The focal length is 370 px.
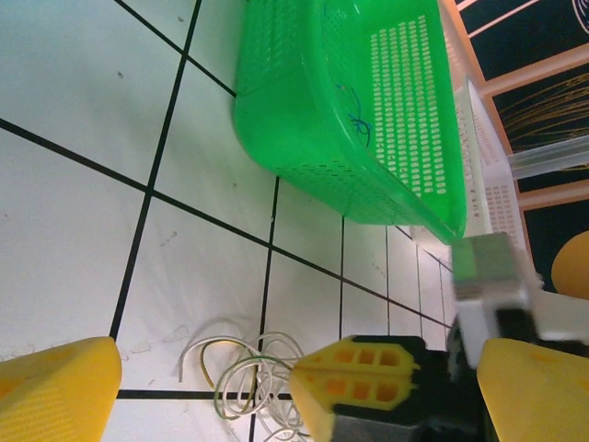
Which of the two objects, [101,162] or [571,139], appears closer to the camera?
[101,162]

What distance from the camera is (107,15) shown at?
196mm

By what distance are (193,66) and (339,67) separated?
0.217 metres

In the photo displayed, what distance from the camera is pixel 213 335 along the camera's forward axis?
21.2cm

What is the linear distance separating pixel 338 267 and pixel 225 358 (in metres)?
0.150

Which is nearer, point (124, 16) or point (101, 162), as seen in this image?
point (101, 162)

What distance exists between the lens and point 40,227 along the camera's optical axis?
152 millimetres

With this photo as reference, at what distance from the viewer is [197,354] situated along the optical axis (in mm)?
202

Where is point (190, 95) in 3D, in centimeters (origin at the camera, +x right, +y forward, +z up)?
(-6.6, 23.2, 8.2)

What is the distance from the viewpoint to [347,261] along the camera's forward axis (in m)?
0.353

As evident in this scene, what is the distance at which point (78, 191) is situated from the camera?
167 mm

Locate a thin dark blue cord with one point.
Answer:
[364,123]

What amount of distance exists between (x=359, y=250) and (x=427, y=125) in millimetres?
158

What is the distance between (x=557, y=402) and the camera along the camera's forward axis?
0.068m

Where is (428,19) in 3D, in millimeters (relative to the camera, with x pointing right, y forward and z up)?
(166, 441, 249)

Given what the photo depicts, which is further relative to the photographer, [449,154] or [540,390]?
[449,154]

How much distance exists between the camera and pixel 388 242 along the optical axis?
438 mm

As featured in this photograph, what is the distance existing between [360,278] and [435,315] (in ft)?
0.742

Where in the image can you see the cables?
(235,373)
